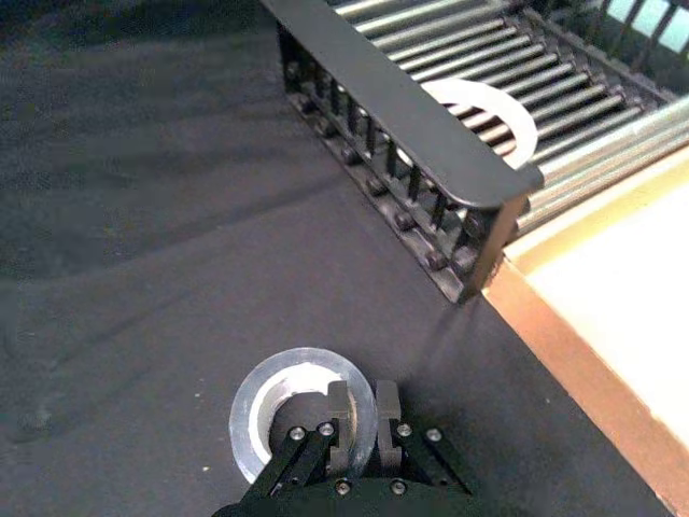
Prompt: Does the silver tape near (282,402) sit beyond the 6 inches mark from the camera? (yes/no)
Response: Yes.

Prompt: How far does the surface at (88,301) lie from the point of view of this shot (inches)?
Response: 9.1

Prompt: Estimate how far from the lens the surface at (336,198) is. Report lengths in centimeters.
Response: 26.8

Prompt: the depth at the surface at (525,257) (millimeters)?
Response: 206

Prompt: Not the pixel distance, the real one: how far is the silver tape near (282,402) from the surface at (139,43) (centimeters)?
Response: 35.7

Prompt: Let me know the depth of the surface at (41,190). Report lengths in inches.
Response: 11.0

